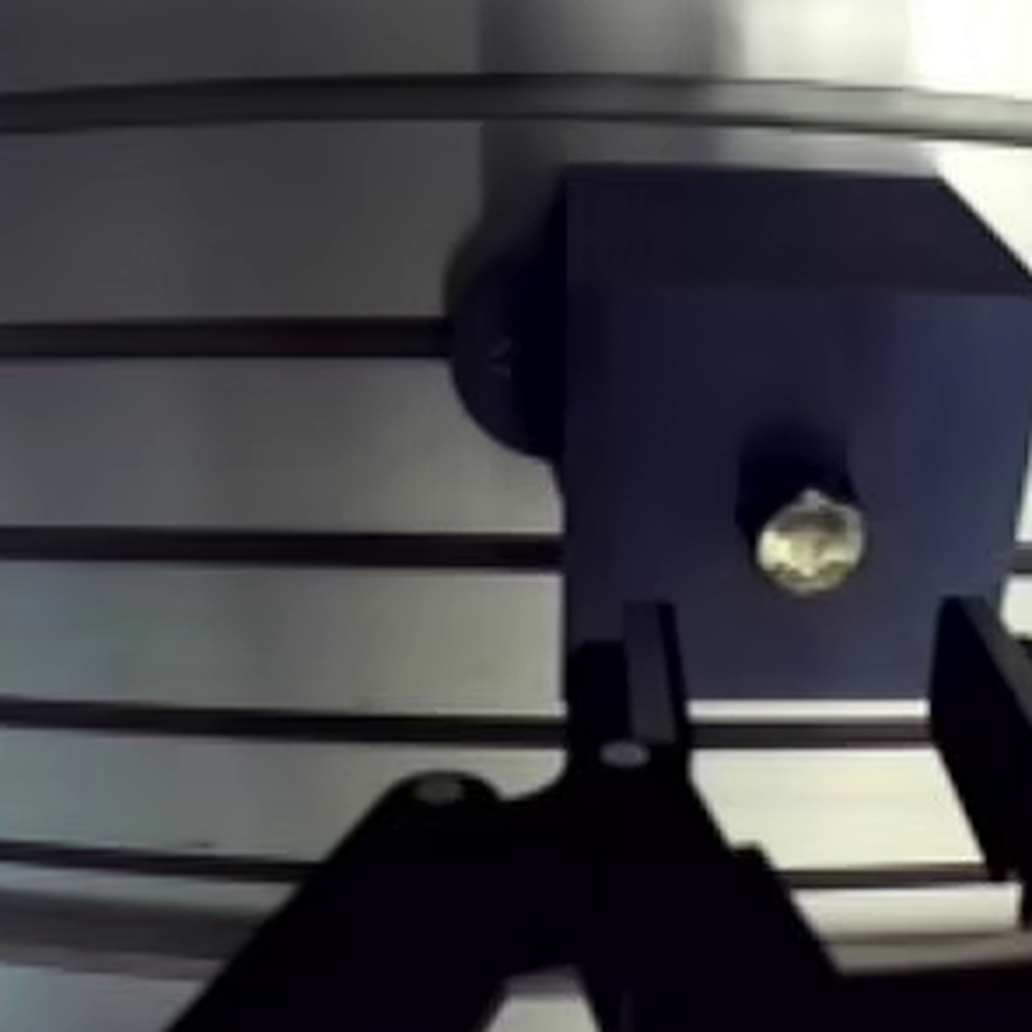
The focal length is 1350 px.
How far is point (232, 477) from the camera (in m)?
0.285
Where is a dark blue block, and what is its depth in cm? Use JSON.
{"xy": [795, 428], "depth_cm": 19.9}
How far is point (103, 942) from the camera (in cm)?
35.0
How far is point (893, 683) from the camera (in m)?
0.222
